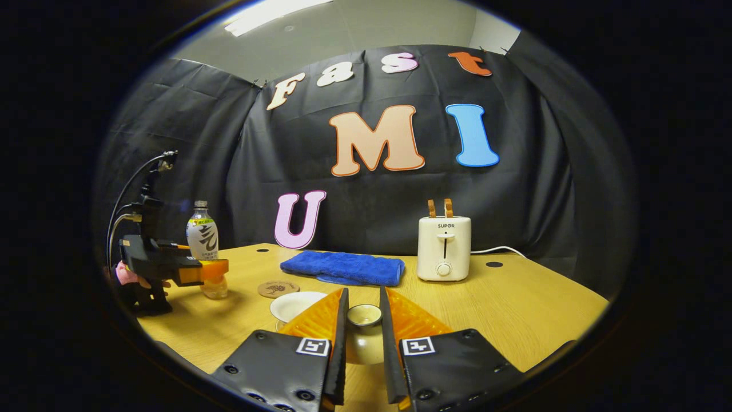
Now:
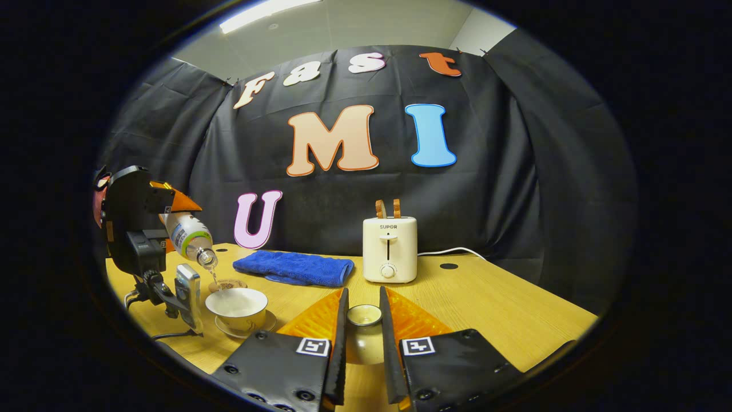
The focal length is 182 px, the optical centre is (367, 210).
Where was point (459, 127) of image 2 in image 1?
[499, 127]
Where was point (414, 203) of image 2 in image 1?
[461, 202]
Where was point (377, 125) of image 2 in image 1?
[420, 125]
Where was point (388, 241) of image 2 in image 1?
[445, 240]
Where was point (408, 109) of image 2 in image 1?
[448, 108]
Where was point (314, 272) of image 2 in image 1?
[370, 271]
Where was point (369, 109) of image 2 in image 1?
[411, 108]
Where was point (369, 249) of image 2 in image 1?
[425, 248]
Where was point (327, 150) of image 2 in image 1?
[373, 150]
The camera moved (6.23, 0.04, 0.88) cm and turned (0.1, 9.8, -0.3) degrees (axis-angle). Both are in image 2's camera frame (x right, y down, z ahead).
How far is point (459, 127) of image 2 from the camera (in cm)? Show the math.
In image 1: (499, 127)
Lens distortion: too large to triangulate
Depth by eye ≈ 56.9 cm
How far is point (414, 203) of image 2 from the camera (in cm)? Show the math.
In image 1: (461, 202)
Lens distortion: too large to triangulate
Depth by eye ≈ 63.2 cm
